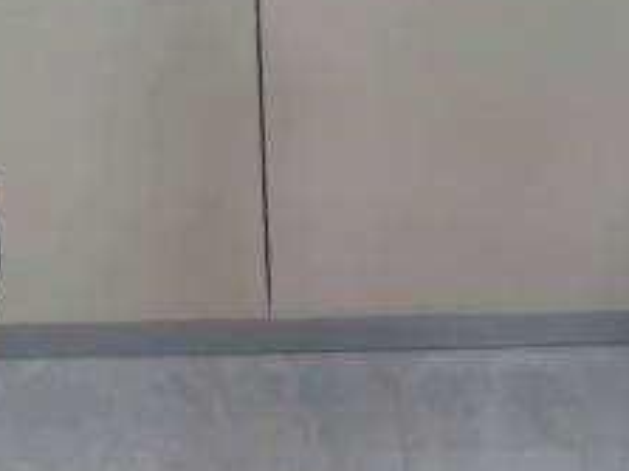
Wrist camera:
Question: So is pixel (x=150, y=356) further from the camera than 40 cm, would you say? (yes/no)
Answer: yes

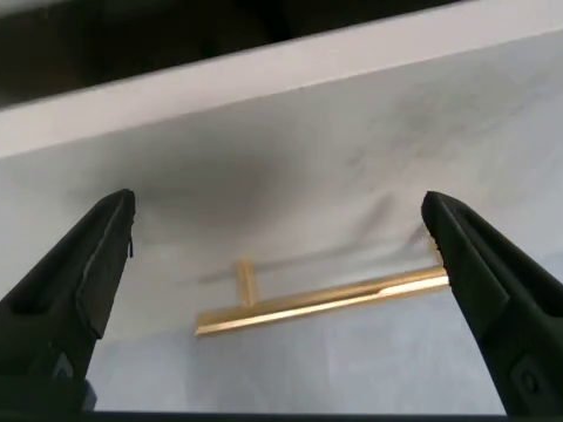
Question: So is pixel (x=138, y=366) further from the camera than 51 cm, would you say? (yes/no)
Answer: yes

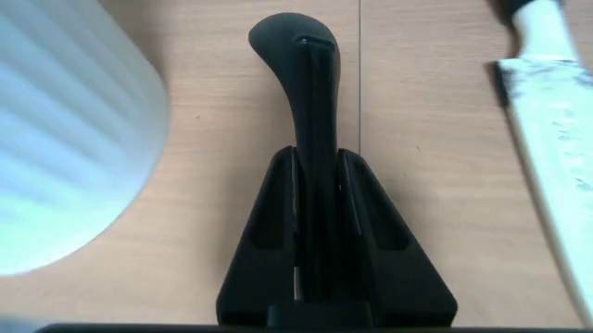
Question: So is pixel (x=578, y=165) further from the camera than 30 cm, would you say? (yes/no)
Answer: no

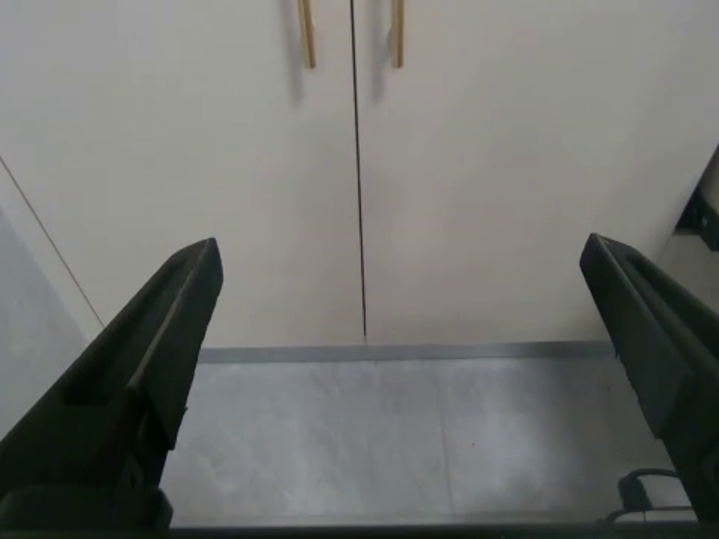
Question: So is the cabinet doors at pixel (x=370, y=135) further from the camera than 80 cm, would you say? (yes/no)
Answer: no

